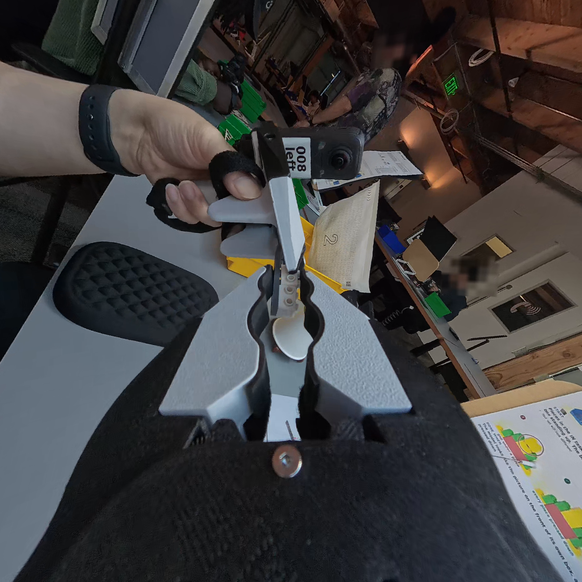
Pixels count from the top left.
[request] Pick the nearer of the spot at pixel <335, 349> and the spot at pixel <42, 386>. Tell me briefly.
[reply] The spot at pixel <335, 349> is closer.
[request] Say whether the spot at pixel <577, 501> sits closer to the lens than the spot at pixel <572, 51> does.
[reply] yes
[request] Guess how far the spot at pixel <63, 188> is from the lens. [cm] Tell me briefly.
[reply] It's about 59.6 cm away.
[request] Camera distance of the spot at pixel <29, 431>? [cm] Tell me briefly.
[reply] The spot at pixel <29, 431> sits about 19.0 cm away.
